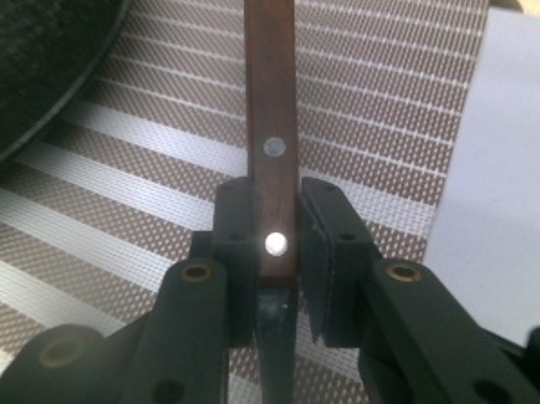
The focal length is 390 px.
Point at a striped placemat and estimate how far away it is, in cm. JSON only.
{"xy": [49, 251], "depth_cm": 13.0}
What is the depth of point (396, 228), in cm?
11.8
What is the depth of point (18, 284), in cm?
12.6
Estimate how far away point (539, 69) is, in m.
0.136
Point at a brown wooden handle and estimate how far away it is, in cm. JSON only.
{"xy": [270, 36], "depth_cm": 9.5}
